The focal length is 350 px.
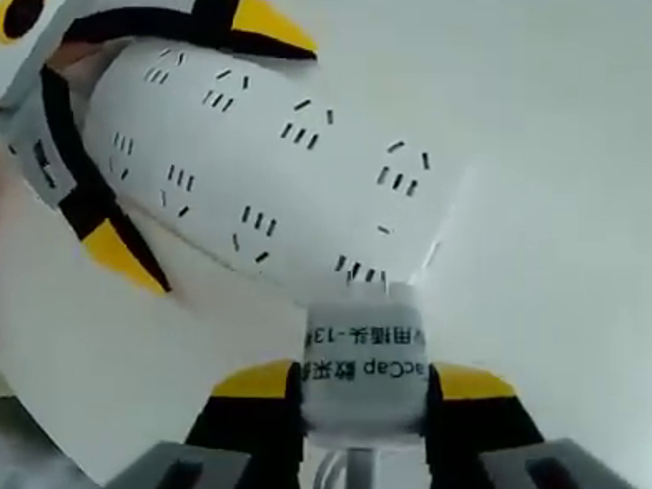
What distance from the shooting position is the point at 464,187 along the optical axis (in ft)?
0.542

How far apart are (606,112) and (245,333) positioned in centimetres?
24.9

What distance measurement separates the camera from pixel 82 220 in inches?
5.59

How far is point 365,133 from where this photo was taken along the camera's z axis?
0.145 m

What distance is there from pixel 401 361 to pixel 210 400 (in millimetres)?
55

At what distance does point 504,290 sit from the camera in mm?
165

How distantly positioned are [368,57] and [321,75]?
0.027m

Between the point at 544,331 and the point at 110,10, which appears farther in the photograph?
the point at 544,331

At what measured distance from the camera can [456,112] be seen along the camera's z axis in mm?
163

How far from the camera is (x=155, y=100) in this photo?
6.03 inches

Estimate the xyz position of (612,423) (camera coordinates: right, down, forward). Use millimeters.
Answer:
(189, 131, 156)

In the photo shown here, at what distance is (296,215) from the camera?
14.7cm

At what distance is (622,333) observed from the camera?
15.4cm

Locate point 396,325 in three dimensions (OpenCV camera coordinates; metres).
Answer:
(0.022, 0.025, 0.106)

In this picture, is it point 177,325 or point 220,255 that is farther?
point 177,325

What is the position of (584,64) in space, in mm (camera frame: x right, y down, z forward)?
(155, -108, 148)

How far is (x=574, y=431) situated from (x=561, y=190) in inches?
6.21

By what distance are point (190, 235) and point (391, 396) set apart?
12.2 cm

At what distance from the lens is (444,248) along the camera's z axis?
16.9 cm

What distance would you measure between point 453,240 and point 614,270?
0.107 metres

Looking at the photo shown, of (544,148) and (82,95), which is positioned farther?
(82,95)

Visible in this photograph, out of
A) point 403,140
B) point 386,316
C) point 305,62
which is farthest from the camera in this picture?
point 305,62

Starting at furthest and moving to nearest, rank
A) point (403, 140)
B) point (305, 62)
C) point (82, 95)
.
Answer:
point (82, 95), point (305, 62), point (403, 140)
